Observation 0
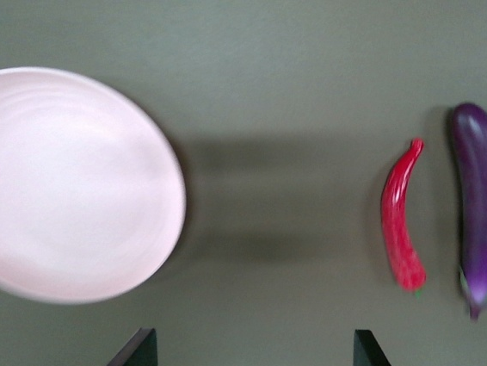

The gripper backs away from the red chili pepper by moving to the left.
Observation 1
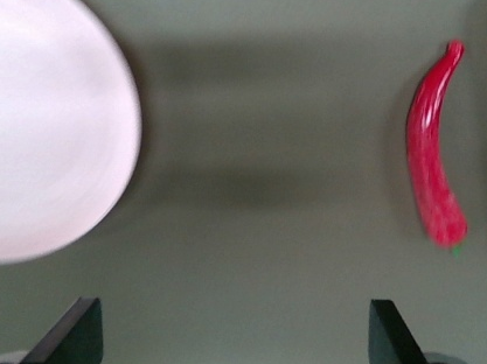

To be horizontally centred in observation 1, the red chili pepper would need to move left.
